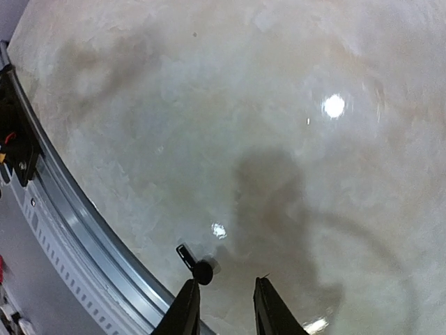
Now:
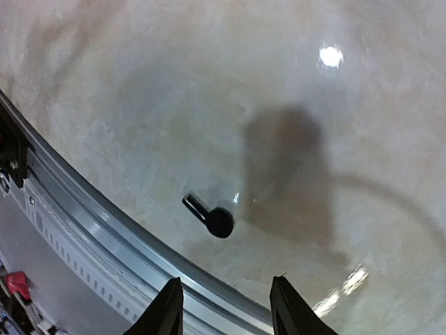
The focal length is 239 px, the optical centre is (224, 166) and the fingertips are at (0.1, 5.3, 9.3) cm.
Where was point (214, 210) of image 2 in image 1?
[200, 262]
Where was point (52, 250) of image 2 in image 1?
[41, 248]
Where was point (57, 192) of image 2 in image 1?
[59, 202]
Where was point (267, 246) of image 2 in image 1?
[235, 295]
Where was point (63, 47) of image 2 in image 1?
[94, 81]
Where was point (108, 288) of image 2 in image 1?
[90, 296]
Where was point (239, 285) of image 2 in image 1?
[207, 320]
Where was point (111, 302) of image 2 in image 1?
[89, 308]
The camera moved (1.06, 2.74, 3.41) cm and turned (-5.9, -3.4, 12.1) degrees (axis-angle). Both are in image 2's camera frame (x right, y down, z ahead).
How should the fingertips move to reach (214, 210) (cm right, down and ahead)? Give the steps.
In image 1: (200, 262)
Lens distortion: too large to triangulate
Depth ≈ 13.3 cm
Right of the camera = (x - centre x) × depth / focal length = (214 - 224) × 13.3 / 239 = -0.6 cm
Down from the camera = (y - centre y) × depth / focal length = (210 - 166) × 13.3 / 239 = 2.4 cm
From the fingertips = (right, down, depth) - fingertips = (-0.6, 2.4, 13.3) - (0.1, 5.3, 9.3) = (-0.7, -2.9, 4.0) cm
Between the fingers? no
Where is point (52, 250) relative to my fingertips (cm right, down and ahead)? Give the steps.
In image 1: (41, 248)
Lens distortion: significant, but it mostly cancels in the depth
Corrected for the turn = (41, 248) rotated by (5.9, 3.4, -12.1) degrees = (85, 251)
Disparity in x = 85 - 52 = 33 px
Pixels from centre = 85 - 224 = -139 px
Depth = (focal length × move right - pixels from centre × move ahead) / disparity = (239 × 1.06 - (-139) × 3.41) / 33 = (253.34 - (-473.99)) / 33 = 727.33 / 33 = 22.0 cm
Right of the camera ≈ -20.4 cm
Down from the camera ≈ 9.9 cm
From the fingertips = (right, down, depth) - fingertips = (-20.4, 9.9, 22.0) - (0.1, 5.3, 9.3) = (-20.5, 4.6, 12.7) cm
Between the fingers? no
